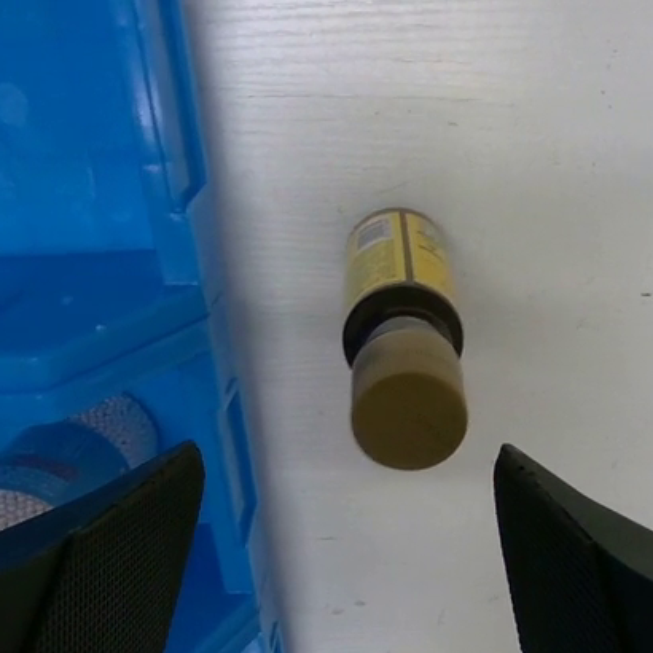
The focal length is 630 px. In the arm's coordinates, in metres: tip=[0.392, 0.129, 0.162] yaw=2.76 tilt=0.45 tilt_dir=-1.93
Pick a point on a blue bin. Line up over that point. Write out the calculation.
Blue bin: at (45, 273)
Spot straight below the gripper: (346, 455)
Offset right in the picture ≈ -0.135 m
Offset up in the picture ≈ 0.009 m
Picture right, in the arm's axes = (cos(yaw), sin(yaw)) = (cos(2.76), sin(2.76)) = (-0.928, 0.372)
Picture up, in the arm's axes = (-sin(yaw), cos(yaw)) = (-0.372, -0.928)
Move = offset right × picture right + offset up × picture up = -0.135 × (-0.928, 0.372) + 0.009 × (-0.372, -0.928) = (0.122, -0.059) m
Target = tip + move = (0.392, 0.129) + (0.122, -0.059) = (0.514, 0.070) m
Distance to move = √(0.122² + (-0.059)²) = 0.136 m
Lined up before moving (within 0.02 m)? 0.136 ≥ 0.02, so no
